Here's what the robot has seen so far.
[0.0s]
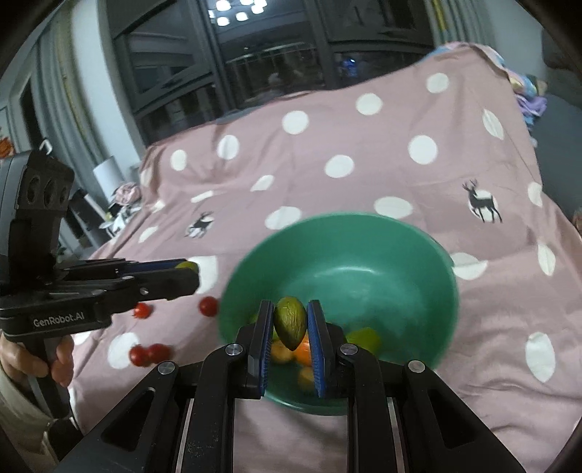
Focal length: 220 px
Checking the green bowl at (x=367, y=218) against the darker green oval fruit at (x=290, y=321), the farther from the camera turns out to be the green bowl.
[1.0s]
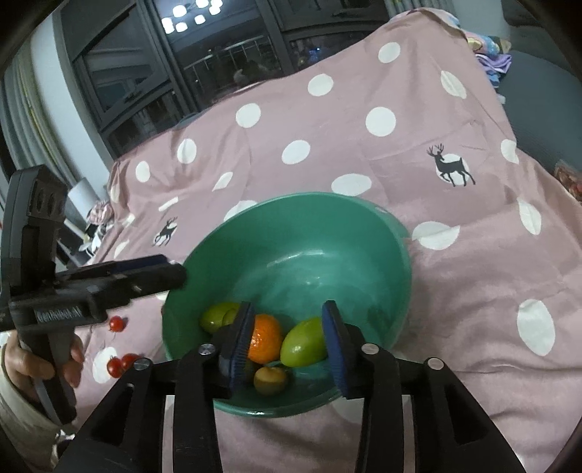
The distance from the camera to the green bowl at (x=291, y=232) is 254 millimetres.
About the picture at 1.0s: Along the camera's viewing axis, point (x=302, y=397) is 147 millimetres out.
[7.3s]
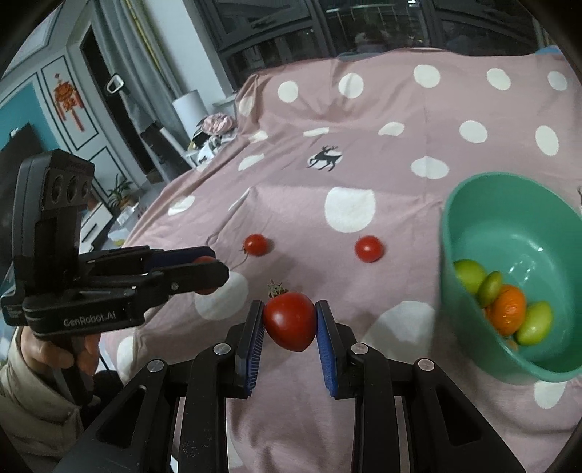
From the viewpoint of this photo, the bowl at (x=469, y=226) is 179 millimetres away.
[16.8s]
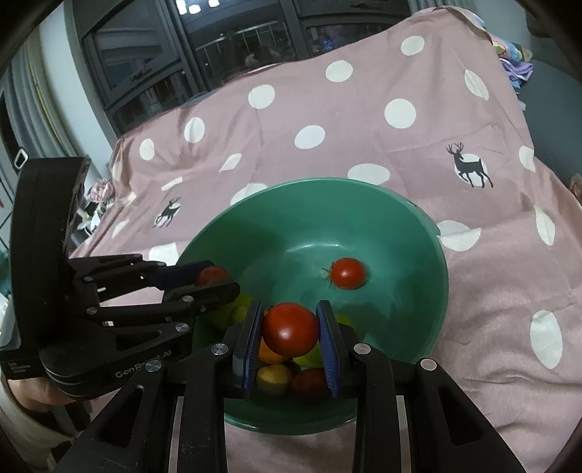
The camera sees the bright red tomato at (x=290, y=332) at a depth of 99 millimetres.
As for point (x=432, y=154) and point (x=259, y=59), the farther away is point (x=259, y=59).
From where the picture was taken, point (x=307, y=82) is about 426 millimetres away.
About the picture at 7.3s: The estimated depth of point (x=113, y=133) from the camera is 1601 millimetres.
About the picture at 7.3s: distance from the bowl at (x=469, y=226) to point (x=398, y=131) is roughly 328 millimetres
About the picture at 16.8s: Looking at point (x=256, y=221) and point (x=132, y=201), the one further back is point (x=132, y=201).
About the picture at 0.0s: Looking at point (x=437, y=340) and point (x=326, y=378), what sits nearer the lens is point (x=326, y=378).
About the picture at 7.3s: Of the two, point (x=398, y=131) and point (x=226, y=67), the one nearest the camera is point (x=398, y=131).
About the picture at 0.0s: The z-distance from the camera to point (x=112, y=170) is 918 millimetres.
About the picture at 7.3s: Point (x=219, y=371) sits 69 millimetres from the camera.
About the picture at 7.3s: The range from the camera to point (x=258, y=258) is 282 millimetres.
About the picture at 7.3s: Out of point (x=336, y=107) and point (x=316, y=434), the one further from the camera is point (x=336, y=107).
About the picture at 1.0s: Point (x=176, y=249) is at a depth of 390 millimetres.
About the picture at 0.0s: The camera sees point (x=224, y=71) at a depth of 890 millimetres.
